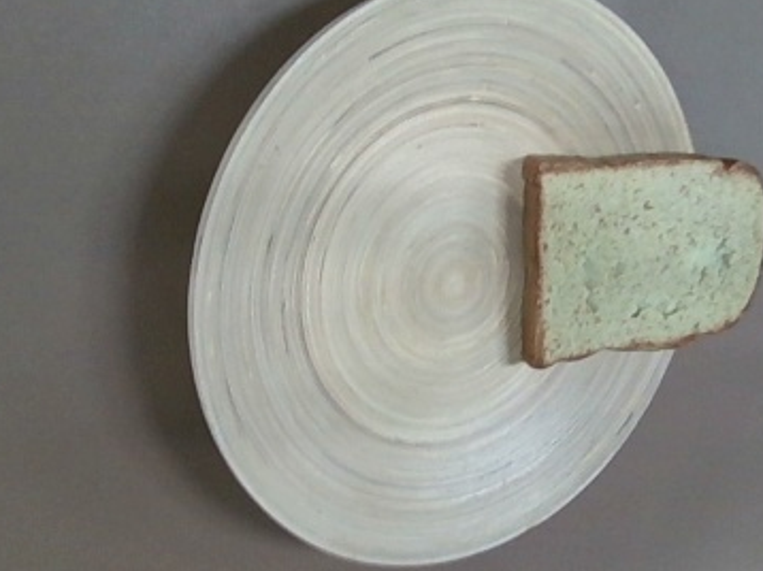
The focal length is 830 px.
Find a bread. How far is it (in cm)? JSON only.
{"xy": [644, 246], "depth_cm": 45.2}
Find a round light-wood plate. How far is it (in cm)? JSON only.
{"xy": [376, 410], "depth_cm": 42.8}
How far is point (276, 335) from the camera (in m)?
0.377
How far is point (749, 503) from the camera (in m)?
0.662
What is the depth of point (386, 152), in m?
0.388
